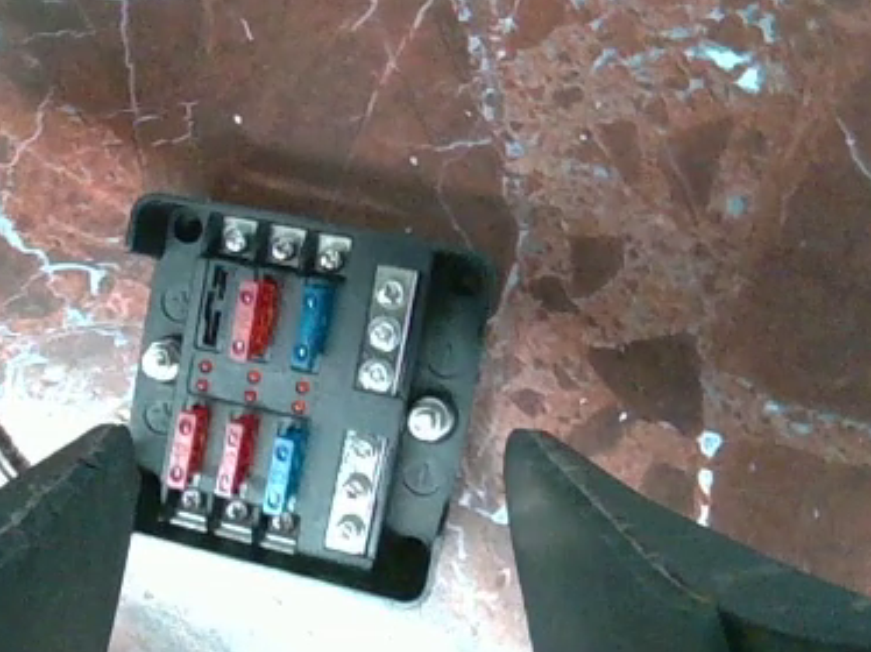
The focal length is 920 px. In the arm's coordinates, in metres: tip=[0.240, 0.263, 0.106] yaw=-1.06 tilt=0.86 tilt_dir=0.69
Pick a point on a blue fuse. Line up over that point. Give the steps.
Blue fuse: at (315, 308)
Going straight down, the gripper lands at: (363, 399)
Offset right in the picture ≈ -0.011 m
Offset up in the picture ≈ 0.022 m
Picture right, in the arm's axes = (cos(yaw), sin(yaw)) = (cos(-1.06), sin(-1.06)) = (0.489, -0.872)
Picture up, in the arm's axes = (-sin(yaw), cos(yaw)) = (0.872, 0.489)
Move = offset right · picture right + offset up · picture up = -0.011 · (0.489, -0.872) + 0.022 · (0.872, 0.489) = (0.014, 0.020) m
Target = tip + move = (0.240, 0.263) + (0.014, 0.020) = (0.254, 0.283) m
Distance to move = √(0.014² + 0.020²) = 0.024 m
Lined up to begin with (within 0.02 m)? 0.024 ≥ 0.02, so no
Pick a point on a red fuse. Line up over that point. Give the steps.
Red fuse: at (255, 324)
Going straight down, the gripper lands at: (363, 399)
Offset right in the picture ≈ -0.026 m
Offset up in the picture ≈ 0.018 m
Picture right, in the arm's axes = (cos(yaw), sin(yaw)) = (cos(-1.06), sin(-1.06)) = (0.489, -0.872)
Picture up, in the arm's axes = (-sin(yaw), cos(yaw)) = (0.872, 0.489)
Move = offset right · picture right + offset up · picture up = -0.026 · (0.489, -0.872) + 0.018 · (0.872, 0.489) = (0.003, 0.031) m
Target = tip + move = (0.240, 0.263) + (0.003, 0.031) = (0.243, 0.294) m
Distance to move = √(0.003² + 0.031²) = 0.031 m
Lined up to begin with (within 0.02 m)? 0.031 ≥ 0.02, so no
